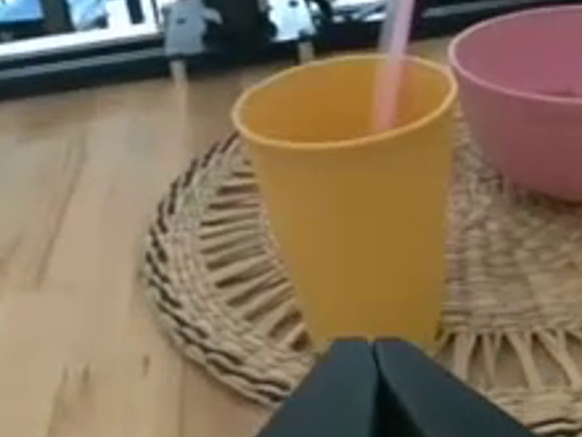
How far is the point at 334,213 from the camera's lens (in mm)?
308

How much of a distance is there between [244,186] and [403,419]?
44.8cm

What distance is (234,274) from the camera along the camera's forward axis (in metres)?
0.437

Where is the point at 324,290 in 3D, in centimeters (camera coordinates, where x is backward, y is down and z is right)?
(-33.9, 2.8, 1.3)

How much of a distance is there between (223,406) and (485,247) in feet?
0.520

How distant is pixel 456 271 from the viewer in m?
0.412

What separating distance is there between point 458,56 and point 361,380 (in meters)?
0.391

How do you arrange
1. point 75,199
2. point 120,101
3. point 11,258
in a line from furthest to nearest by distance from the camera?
point 120,101 > point 75,199 > point 11,258

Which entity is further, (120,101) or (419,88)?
(120,101)

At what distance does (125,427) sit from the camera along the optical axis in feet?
1.146

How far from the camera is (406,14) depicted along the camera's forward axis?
33.7 cm

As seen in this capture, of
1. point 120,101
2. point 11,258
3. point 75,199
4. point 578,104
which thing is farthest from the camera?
point 120,101

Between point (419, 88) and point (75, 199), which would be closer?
point (419, 88)

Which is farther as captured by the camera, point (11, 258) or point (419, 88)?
point (11, 258)

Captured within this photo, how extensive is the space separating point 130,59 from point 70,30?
1.409m

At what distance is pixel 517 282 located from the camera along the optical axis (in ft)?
1.306

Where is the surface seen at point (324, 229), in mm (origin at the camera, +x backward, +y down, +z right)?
(-315, 4, 12)

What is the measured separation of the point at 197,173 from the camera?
1.797ft

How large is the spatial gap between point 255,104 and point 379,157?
7.1cm

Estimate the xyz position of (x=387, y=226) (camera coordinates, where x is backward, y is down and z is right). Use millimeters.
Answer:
(-313, 3, 35)

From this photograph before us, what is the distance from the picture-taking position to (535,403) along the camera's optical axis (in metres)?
0.324

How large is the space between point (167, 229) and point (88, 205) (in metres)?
0.080

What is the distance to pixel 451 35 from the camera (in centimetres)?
75.1
